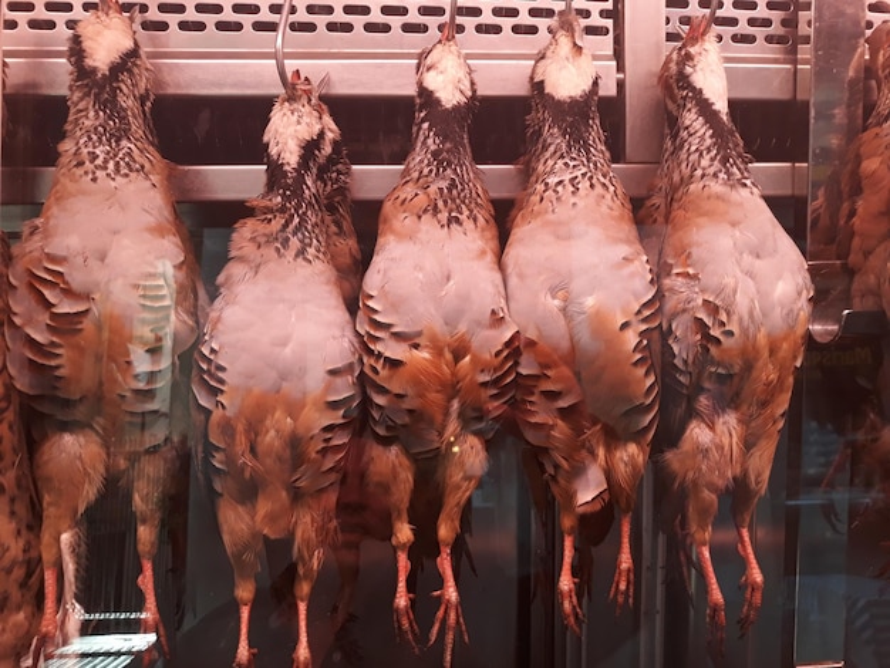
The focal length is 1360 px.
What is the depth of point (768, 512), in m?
0.99
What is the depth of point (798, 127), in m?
0.98
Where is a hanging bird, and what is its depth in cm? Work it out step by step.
Position in the image: (579, 307)
Edges: (562, 13), (579, 631)
Apparent size = sqrt((579 - 562)^2 + (631 - 13)^2) = 618 px
Real size: about 40.0 cm
Depth = focal length * real size / apparent size = 1360 * 40.0 / 618 = 88.0 cm
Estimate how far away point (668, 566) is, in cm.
96.8
